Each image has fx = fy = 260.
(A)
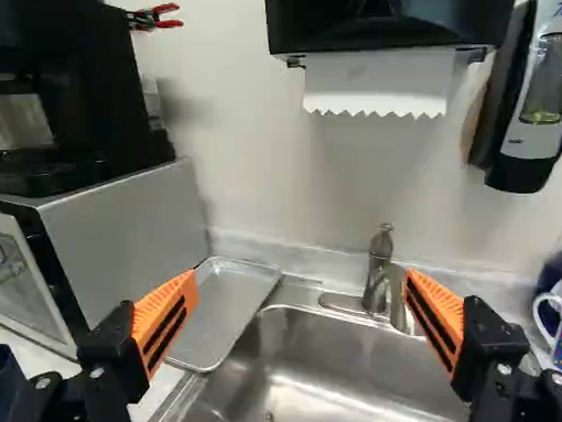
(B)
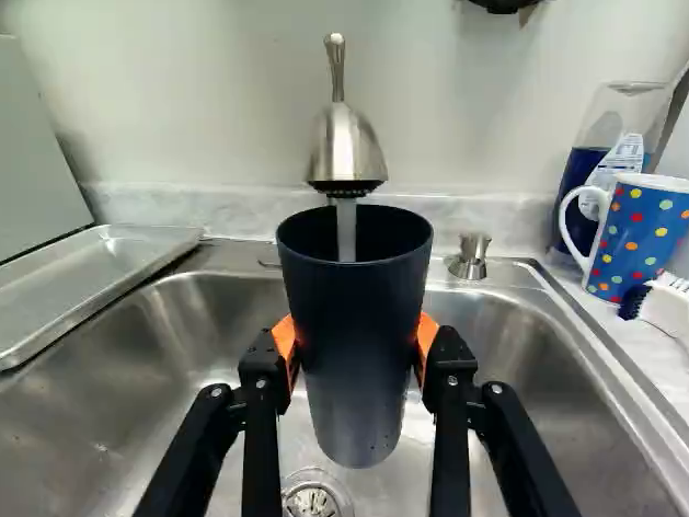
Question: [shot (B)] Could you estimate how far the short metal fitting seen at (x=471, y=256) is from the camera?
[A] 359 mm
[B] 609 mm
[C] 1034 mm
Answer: [A] 359 mm

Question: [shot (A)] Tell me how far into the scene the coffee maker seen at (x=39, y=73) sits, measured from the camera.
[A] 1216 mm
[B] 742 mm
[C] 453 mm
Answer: [C] 453 mm

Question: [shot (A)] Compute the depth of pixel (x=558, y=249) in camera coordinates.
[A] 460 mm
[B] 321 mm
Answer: [A] 460 mm

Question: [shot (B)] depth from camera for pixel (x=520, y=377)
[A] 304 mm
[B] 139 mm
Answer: [A] 304 mm

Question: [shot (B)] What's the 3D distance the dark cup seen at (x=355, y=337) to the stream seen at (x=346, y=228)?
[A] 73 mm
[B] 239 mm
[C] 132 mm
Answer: [A] 73 mm

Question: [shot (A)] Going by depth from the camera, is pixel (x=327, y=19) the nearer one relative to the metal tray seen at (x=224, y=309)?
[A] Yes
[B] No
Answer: [A] Yes

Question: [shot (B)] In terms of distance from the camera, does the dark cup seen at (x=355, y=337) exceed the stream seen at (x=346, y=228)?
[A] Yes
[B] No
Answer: [B] No

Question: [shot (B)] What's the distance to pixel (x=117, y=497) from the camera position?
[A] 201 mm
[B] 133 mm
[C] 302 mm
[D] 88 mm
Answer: [C] 302 mm

